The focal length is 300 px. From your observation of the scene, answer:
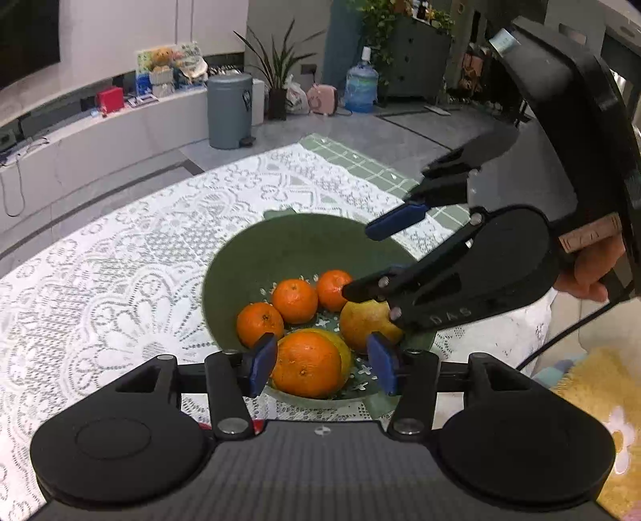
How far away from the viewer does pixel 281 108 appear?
1856 mm

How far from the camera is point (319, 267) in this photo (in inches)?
13.42

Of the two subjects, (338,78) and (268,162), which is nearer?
(268,162)

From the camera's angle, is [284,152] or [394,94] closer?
[284,152]

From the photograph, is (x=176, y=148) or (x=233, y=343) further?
(x=176, y=148)

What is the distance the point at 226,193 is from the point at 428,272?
39.9 centimetres

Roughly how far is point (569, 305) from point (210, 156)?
1.613 metres

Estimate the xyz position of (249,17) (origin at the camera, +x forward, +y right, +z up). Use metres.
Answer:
(1.411, -0.473, 1.638)

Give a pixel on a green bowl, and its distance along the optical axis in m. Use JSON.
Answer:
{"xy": [256, 256], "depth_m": 0.296}

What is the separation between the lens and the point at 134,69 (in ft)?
3.846

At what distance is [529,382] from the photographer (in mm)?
68

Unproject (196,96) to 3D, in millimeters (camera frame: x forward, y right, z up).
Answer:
(1355, -695, 945)

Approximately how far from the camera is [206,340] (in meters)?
0.280

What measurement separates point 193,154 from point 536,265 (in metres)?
1.673

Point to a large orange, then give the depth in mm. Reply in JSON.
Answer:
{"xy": [310, 364], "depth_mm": 180}

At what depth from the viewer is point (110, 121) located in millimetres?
1078

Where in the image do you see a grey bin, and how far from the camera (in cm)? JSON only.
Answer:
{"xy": [230, 110], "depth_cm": 135.5}

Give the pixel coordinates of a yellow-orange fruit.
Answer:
[365,326]

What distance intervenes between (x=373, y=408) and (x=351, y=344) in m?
0.093

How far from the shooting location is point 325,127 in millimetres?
1895

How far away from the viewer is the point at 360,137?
1.842 m
